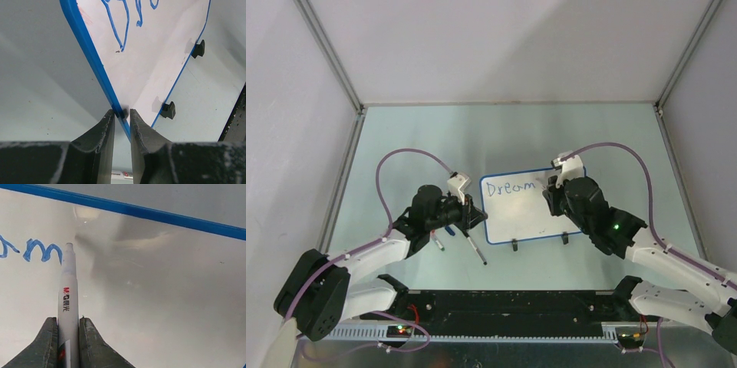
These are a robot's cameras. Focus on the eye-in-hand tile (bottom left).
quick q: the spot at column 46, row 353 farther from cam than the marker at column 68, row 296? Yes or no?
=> no
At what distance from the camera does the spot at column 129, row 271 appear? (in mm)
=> Maybe 197 mm.
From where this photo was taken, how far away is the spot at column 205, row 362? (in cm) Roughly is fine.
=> I'd say 23 cm.
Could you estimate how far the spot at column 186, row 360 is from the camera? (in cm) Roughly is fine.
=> The spot at column 186, row 360 sits about 23 cm away.
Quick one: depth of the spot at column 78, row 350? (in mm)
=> Depth: 114 mm.
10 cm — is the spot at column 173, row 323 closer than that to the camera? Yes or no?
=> no
